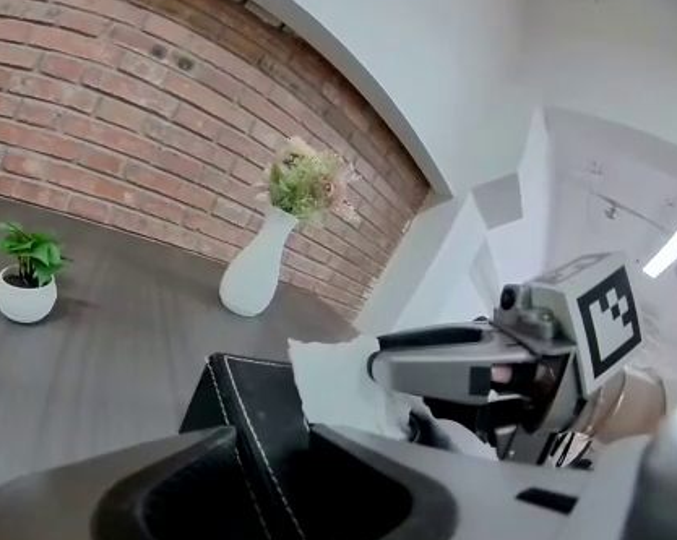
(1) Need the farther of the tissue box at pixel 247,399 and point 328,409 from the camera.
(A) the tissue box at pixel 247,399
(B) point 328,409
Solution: B
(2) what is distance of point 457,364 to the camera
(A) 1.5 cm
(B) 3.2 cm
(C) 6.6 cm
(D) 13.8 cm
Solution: D
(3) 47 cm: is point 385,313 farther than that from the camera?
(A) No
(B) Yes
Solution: B
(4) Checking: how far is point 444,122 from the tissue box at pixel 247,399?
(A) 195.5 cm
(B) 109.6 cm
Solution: B
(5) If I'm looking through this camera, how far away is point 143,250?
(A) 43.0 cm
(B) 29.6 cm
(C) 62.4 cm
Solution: A
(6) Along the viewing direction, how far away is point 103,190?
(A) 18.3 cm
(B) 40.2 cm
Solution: B
